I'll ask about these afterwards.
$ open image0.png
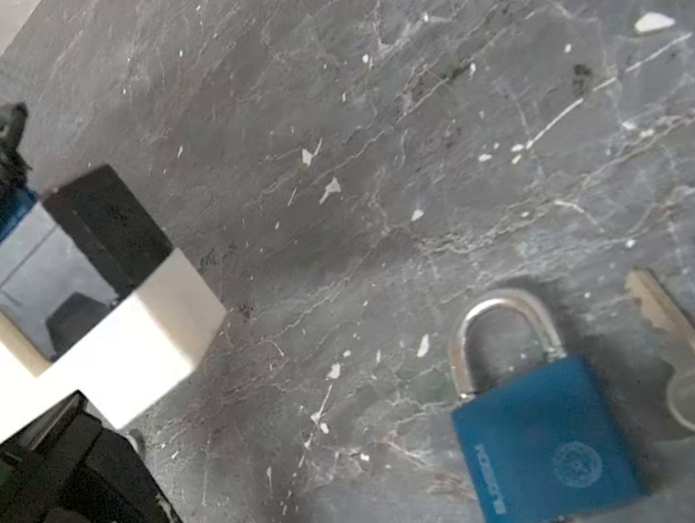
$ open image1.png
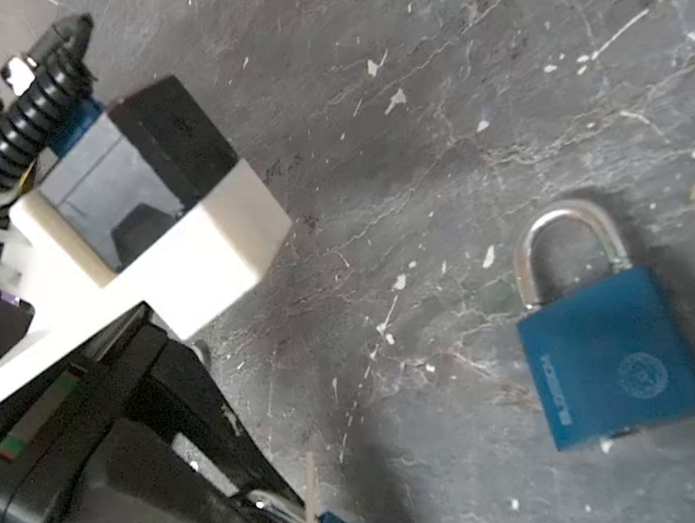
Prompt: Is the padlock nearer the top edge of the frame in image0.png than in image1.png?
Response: no

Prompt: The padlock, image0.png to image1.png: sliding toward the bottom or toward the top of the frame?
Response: toward the top

